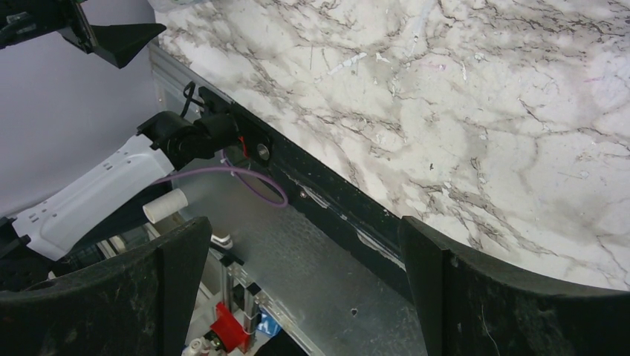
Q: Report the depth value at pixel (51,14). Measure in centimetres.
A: 31.8 cm.
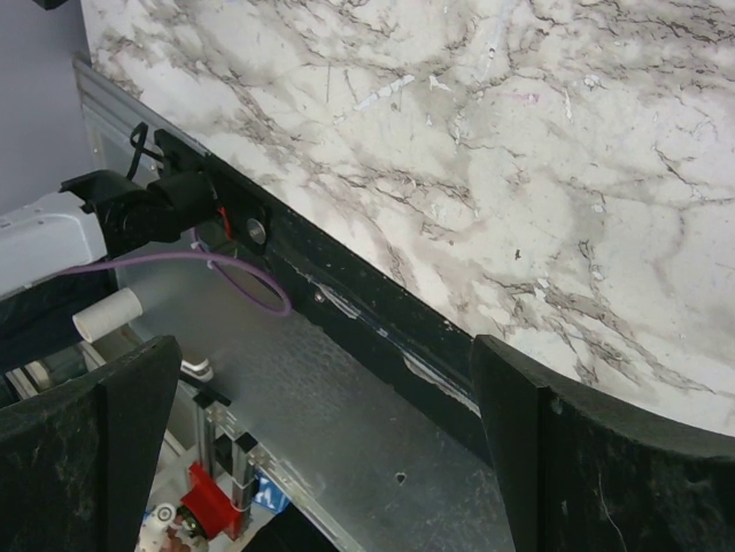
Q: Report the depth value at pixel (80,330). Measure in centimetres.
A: 86.1 cm.
